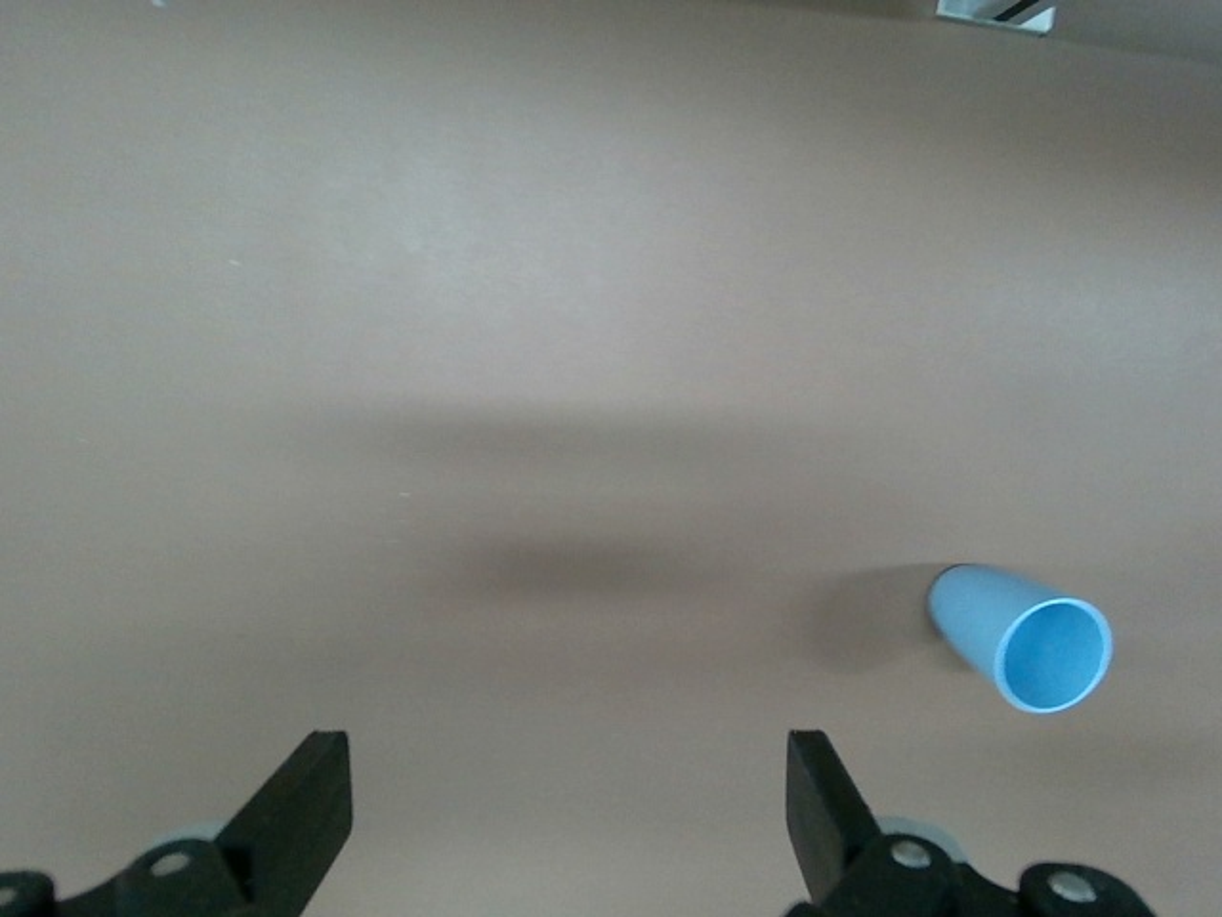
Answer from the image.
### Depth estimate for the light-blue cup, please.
About 496 mm.

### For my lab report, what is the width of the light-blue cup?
About 69 mm.

